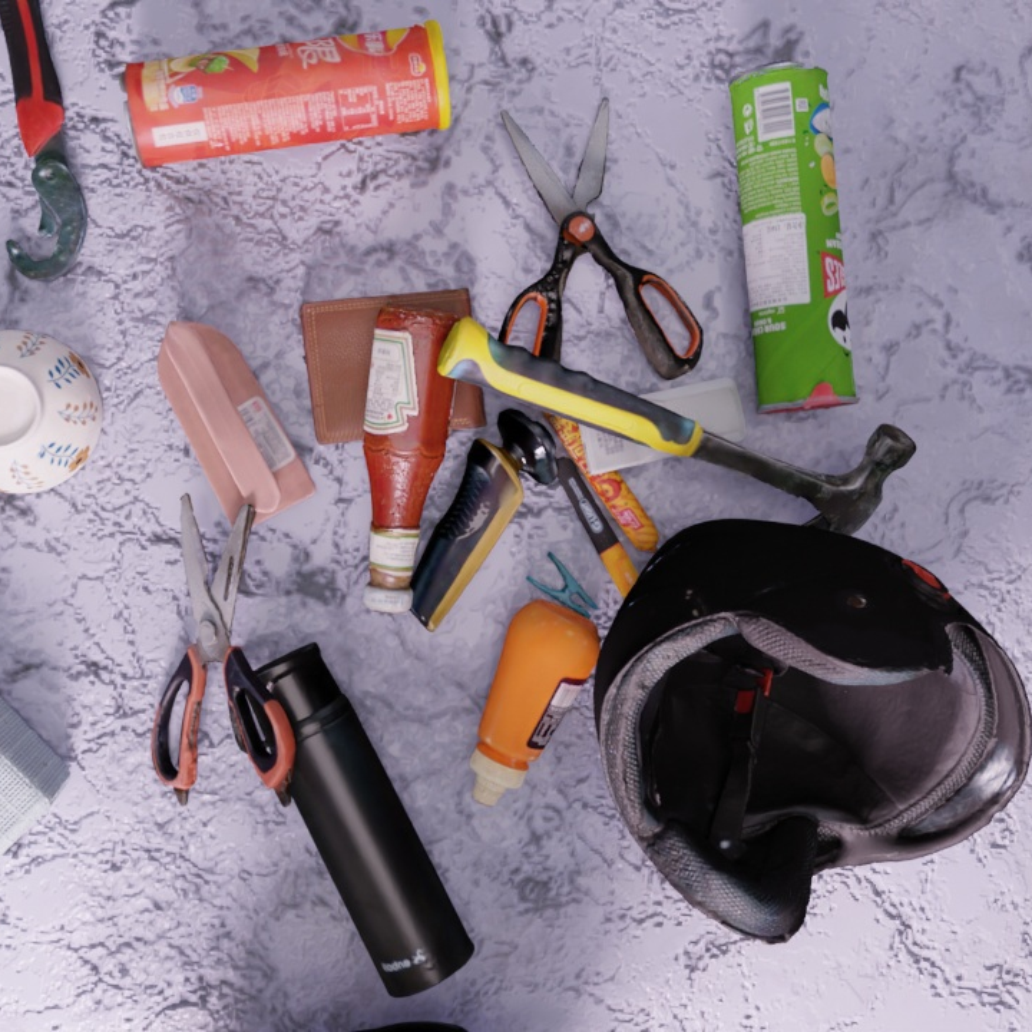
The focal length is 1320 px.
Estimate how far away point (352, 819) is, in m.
0.88
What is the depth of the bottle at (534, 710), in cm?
92.3
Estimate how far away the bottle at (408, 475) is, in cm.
88.9
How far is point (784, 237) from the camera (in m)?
0.89
